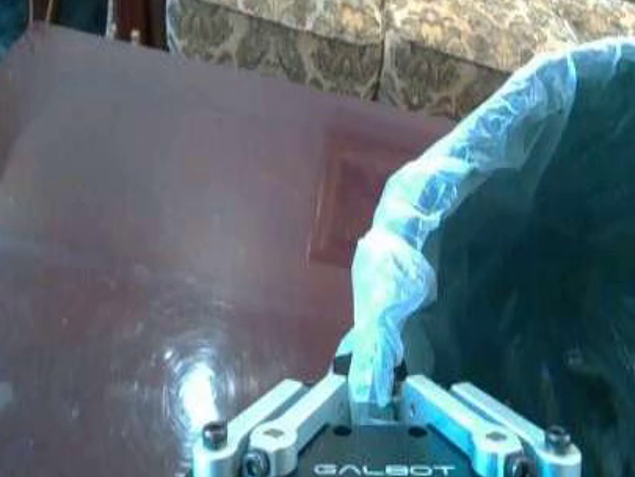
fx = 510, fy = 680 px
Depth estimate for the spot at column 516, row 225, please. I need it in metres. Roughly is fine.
Estimated at 0.23 m.
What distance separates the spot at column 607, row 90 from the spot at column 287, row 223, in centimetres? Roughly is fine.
Looks like 46 cm.
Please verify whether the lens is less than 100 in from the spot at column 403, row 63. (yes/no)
yes
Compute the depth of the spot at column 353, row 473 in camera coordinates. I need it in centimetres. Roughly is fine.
Close to 13 cm.
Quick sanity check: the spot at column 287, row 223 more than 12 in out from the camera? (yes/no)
yes
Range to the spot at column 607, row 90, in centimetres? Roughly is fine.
Around 19 cm.
